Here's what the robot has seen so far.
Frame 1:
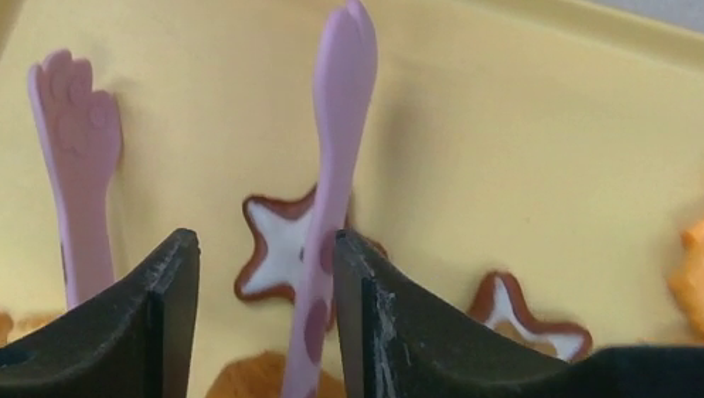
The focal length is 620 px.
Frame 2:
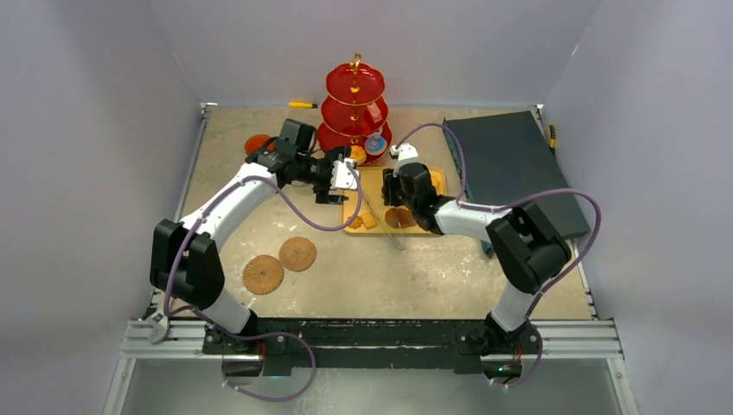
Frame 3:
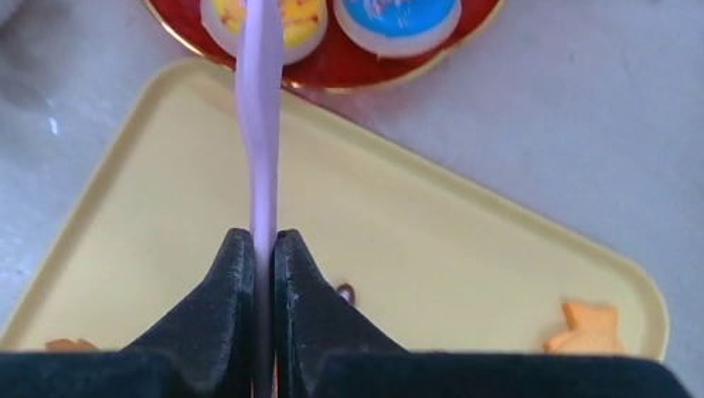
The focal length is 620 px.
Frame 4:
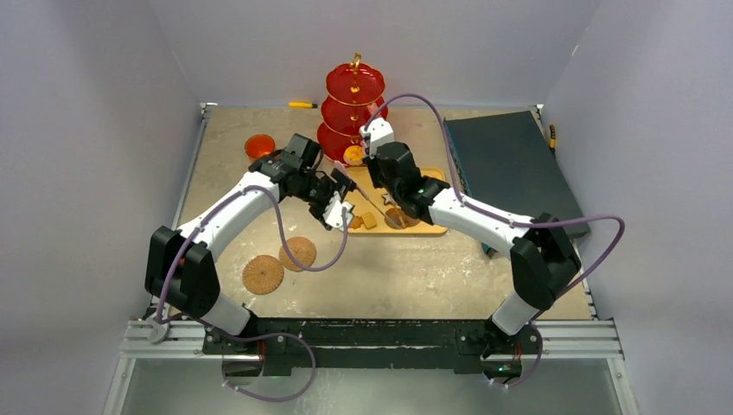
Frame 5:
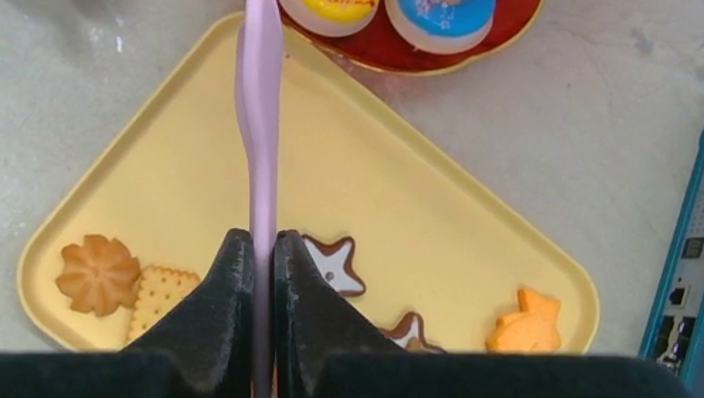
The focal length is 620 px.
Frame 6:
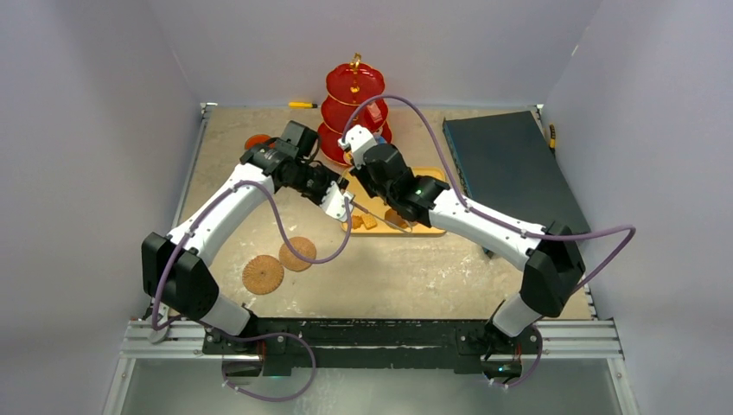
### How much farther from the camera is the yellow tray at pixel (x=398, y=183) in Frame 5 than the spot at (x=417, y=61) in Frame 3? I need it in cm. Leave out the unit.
5.2

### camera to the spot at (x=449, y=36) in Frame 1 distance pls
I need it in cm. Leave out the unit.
21.4

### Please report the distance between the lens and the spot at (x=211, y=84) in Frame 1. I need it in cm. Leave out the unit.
21.1

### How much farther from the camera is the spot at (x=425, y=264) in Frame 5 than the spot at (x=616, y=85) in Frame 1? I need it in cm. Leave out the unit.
17.8

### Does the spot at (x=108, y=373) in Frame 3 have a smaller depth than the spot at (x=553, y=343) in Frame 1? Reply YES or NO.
YES

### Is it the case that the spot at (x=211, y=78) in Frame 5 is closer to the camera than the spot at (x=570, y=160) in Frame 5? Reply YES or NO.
YES

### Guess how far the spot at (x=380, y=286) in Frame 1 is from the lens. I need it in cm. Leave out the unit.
10.3

